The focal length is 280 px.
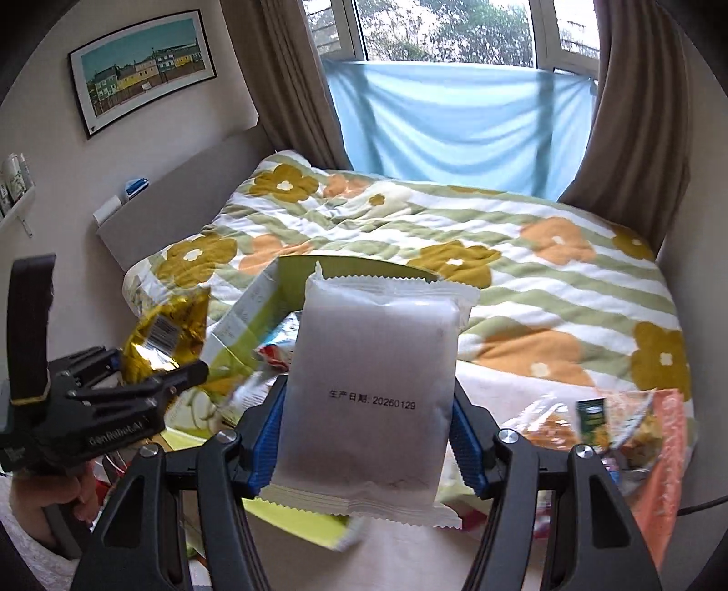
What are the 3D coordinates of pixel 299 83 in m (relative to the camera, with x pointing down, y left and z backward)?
(-1.153, 0.335, -1.031)

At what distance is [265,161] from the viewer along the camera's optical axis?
1.174 m

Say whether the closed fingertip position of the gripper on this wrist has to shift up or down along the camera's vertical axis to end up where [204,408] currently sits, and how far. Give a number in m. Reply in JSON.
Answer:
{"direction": "down", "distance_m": 0.084}

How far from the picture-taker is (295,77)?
100.4 cm

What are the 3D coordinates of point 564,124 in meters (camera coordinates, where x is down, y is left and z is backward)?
(-0.826, -0.886, -0.781)

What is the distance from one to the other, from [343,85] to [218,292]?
4.011 ft

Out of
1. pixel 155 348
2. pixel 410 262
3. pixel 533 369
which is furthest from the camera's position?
pixel 410 262

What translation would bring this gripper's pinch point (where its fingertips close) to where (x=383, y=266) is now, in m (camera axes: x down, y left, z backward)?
(-0.091, -0.021, -0.212)

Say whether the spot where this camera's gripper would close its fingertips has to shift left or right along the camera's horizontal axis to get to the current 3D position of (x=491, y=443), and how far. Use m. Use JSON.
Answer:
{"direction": "right", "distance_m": 0.038}

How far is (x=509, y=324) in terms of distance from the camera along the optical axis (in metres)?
0.566

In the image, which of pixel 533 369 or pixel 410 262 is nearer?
pixel 533 369

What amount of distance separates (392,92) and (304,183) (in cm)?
65.3

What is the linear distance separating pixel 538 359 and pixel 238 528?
0.616 meters

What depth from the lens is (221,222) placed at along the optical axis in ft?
3.176

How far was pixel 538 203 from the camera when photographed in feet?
2.821

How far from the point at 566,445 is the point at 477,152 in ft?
4.273

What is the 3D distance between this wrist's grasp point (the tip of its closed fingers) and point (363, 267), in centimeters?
23.9

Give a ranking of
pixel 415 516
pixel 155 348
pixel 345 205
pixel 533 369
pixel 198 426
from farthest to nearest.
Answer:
pixel 345 205, pixel 533 369, pixel 198 426, pixel 155 348, pixel 415 516

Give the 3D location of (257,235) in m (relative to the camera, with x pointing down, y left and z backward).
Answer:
(-0.269, 0.385, -0.916)

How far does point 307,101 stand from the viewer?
43.25 inches

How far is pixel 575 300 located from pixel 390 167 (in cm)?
115.7

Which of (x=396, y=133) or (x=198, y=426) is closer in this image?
(x=198, y=426)

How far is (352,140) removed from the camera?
4.382ft

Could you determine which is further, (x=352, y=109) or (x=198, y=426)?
(x=352, y=109)

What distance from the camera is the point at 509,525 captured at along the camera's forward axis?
0.042 m

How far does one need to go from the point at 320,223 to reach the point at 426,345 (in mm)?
990

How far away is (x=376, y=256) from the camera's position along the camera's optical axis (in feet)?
2.739
